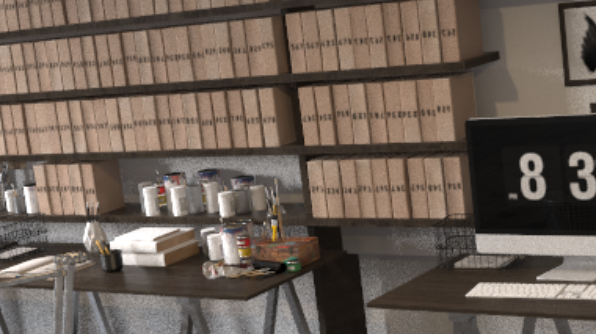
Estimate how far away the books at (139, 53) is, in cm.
571.4
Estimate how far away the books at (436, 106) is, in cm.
490.4
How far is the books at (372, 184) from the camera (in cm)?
514.1
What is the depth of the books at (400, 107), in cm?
499.2
